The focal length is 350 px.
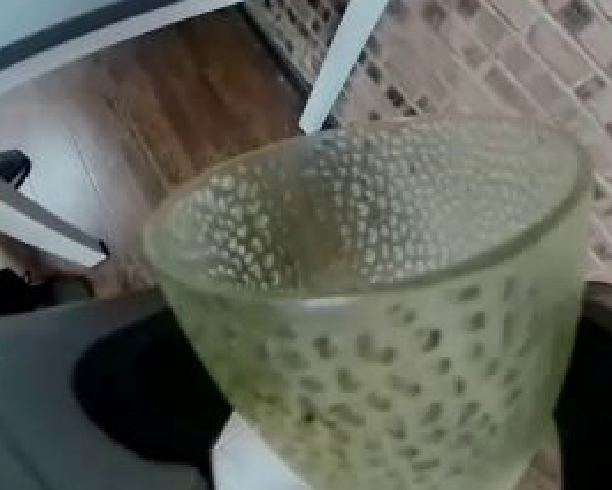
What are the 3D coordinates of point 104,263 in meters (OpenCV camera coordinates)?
(-0.548, 0.077, 0.970)

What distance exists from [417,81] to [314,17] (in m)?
0.367

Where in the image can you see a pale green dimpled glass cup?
(373, 300)

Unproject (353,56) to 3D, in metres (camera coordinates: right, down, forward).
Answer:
(0.099, -0.438, 0.730)

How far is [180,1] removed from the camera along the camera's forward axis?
0.940ft

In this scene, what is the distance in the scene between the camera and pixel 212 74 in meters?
1.076

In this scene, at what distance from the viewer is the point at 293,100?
3.632 ft

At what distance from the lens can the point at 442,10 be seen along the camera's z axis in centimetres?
47.7

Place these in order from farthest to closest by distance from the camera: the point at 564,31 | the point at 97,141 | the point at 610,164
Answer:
the point at 97,141
the point at 610,164
the point at 564,31

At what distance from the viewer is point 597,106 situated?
1.243 feet

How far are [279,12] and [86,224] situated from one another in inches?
32.93

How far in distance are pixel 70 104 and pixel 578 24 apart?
1.337m

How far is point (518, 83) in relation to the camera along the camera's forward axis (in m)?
0.463

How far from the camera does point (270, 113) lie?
3.579 feet

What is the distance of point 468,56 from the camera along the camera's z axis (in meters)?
0.505

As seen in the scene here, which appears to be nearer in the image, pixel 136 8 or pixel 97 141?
pixel 136 8

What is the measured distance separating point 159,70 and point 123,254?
0.586 metres

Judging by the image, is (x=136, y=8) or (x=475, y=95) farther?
(x=475, y=95)
